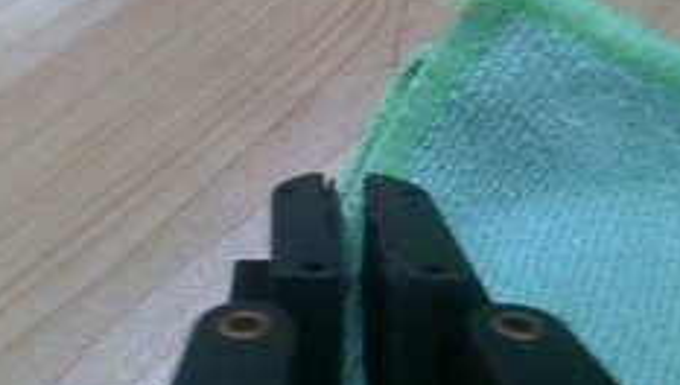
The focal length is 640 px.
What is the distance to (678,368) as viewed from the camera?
103 millimetres

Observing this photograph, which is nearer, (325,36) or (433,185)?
(433,185)

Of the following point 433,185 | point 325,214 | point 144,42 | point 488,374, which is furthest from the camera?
point 144,42

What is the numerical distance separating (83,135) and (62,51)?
0.070 ft

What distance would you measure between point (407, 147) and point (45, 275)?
0.228 feet

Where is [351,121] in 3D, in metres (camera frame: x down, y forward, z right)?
(-0.014, 0.128, 0.002)

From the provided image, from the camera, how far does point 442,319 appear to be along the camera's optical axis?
0.078 metres

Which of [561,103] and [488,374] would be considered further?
[561,103]

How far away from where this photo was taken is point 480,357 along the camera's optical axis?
68 mm

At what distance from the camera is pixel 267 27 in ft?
0.455

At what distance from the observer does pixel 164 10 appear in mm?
139

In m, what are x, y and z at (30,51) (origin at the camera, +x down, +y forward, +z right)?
(-0.030, 0.131, -0.065)

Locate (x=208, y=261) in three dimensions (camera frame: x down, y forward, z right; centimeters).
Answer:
(1.3, 11.5, -2.4)

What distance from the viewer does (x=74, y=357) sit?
0.105 m

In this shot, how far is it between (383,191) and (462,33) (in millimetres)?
44

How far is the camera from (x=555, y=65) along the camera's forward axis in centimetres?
12.5

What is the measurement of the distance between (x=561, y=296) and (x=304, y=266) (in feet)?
0.163

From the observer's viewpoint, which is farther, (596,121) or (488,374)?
(596,121)

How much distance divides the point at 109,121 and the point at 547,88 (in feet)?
0.280

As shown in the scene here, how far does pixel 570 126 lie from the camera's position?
12.1 centimetres

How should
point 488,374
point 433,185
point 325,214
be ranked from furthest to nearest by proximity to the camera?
1. point 433,185
2. point 325,214
3. point 488,374

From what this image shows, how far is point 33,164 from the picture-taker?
0.120 m

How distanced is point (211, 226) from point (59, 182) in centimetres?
3.1
